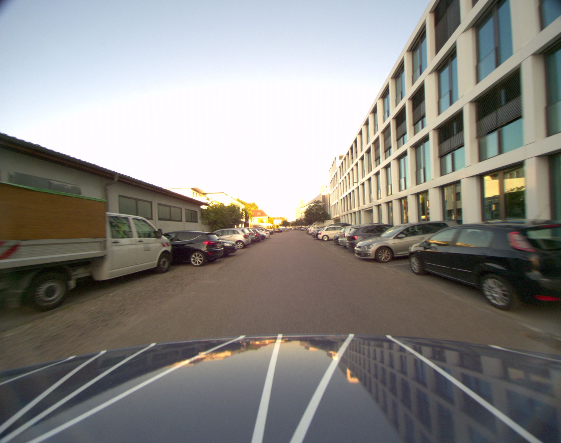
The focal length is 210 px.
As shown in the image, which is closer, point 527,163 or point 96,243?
point 96,243

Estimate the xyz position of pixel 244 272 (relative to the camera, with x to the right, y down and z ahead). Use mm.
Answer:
(-1313, 1887, 7659)

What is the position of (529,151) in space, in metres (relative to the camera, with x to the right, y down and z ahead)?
(8.48, -2.35, 7.27)

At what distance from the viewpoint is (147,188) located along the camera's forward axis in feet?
35.7

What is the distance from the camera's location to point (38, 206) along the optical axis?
362 centimetres

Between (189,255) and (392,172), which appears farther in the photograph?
(392,172)

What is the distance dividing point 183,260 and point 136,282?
1.93 m

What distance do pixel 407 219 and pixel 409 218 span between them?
4.71 feet

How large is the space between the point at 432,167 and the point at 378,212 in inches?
424

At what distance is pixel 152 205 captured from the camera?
1193 centimetres

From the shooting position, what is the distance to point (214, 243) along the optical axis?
887cm

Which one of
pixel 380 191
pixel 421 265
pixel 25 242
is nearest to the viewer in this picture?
pixel 25 242

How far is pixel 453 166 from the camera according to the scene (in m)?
11.4

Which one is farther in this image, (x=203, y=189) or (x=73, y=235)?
(x=203, y=189)

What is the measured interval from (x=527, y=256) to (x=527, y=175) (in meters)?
6.38

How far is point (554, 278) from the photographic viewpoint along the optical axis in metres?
3.04

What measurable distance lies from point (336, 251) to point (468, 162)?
7685 millimetres

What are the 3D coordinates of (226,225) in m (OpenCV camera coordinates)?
(-5.64, 0.51, 22.18)

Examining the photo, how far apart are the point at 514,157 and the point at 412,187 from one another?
7.43m

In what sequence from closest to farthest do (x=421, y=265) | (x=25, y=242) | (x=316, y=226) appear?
(x=25, y=242), (x=421, y=265), (x=316, y=226)

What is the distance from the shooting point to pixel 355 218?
33772mm

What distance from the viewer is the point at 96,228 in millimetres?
4651

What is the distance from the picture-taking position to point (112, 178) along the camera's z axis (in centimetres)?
852
